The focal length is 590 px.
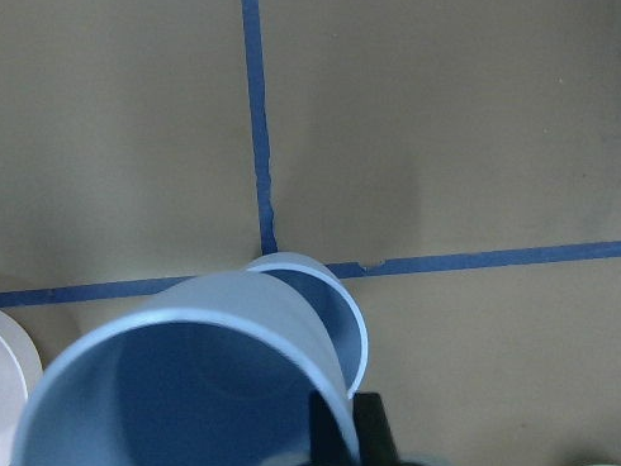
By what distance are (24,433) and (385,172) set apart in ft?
0.854

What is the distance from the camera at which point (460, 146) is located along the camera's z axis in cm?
35.4

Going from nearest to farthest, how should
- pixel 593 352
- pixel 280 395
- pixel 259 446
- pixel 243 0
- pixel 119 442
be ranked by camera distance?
pixel 119 442
pixel 259 446
pixel 280 395
pixel 243 0
pixel 593 352

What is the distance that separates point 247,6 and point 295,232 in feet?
0.455

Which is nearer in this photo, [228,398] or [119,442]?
[119,442]

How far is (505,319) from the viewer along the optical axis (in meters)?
0.368

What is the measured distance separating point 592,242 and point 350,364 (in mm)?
169

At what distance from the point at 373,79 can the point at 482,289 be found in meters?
0.146

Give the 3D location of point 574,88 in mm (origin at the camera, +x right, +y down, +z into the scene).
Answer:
(158, -87, 349)

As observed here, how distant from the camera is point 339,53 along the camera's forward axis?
0.348 m

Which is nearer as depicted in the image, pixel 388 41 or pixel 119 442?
pixel 119 442

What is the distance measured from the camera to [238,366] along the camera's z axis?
0.233 m

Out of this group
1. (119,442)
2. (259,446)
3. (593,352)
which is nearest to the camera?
(119,442)

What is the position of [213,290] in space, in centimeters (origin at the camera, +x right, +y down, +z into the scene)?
(-2.8, 1.7, 16.9)

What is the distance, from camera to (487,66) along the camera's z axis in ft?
1.142

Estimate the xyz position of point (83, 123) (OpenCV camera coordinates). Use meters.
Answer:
(-0.139, -0.067, 0.354)

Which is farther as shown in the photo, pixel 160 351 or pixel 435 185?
pixel 435 185

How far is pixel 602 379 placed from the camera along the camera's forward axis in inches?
14.65

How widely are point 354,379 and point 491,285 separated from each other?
111 millimetres

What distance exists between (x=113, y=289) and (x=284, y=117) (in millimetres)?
151

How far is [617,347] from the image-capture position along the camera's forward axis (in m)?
0.370

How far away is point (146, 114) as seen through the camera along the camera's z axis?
35.3 cm

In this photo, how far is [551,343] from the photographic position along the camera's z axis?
1.212ft
